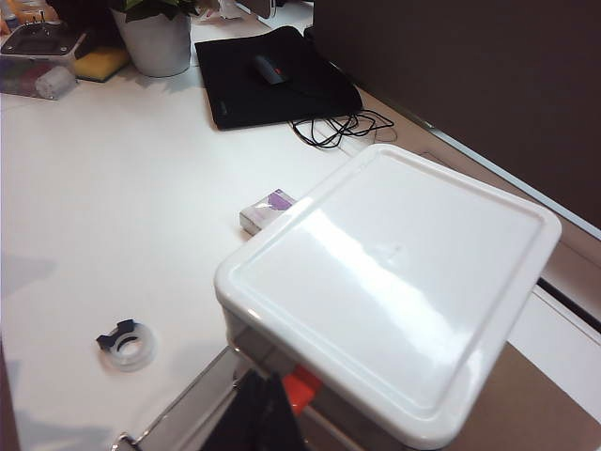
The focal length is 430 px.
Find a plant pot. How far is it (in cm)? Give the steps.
Location: (157, 41)
Edge pixels: (125, 42), (189, 47)
Size in pixels = √((189 - 125)² + (47 - 42)²) = 64 px
True size ≈ 12.7 cm
Depth = focal length · true size / size in pixels = 430 · 12.7 / 64 = 85.3 cm
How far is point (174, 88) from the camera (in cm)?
88.5
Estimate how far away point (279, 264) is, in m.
0.23
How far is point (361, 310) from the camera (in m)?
0.21
